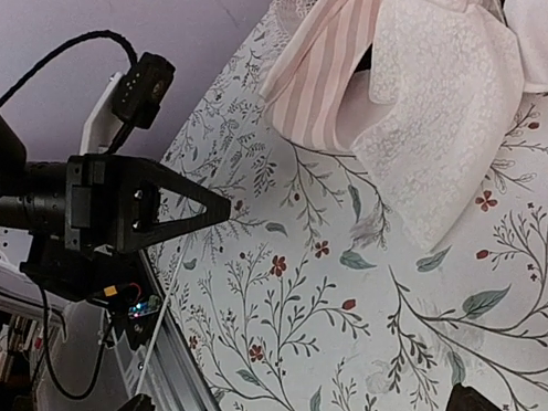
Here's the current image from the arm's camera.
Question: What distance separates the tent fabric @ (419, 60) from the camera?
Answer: 0.226 meters.

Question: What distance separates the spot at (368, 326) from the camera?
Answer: 0.241 meters.

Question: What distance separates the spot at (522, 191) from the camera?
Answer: 0.201 meters.

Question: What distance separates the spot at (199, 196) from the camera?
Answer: 0.252 meters.

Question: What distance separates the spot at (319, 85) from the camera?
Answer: 0.279 meters.

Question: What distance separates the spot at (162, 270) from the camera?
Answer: 0.455 meters.

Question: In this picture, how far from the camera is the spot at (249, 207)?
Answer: 0.383 meters.

